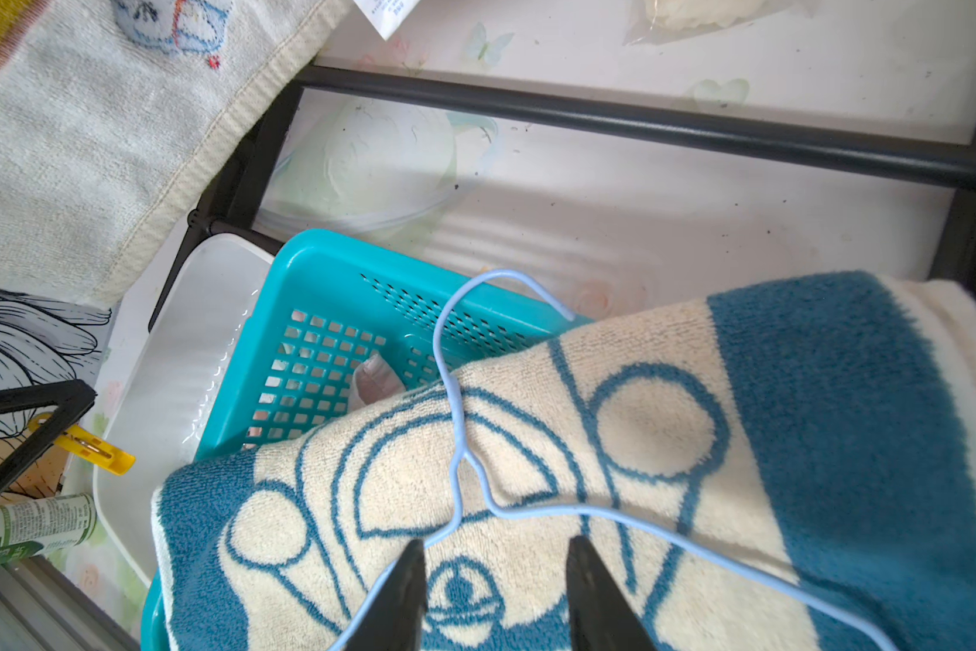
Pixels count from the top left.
Is the cream-and-blue towel at (800,417) left or right of the robot hand?
A) right B) left
A) right
Does reaching the white tray at (156,429) mean moving the hand left or right?
A) left B) right
A) left
Which way in the onboard image, up or down, gets the tool pointing at the cream-and-blue towel at (800,417)?
A) down B) up
B) up
Say whether the arm needs to shift left or right to align with the basket at (350,300).
A) left B) right
A) left
How far forward along the gripper's axis does the basket at (350,300) sit relative to the gripper's fingertips?
A) 29 cm B) 19 cm C) 46 cm D) 12 cm
B) 19 cm
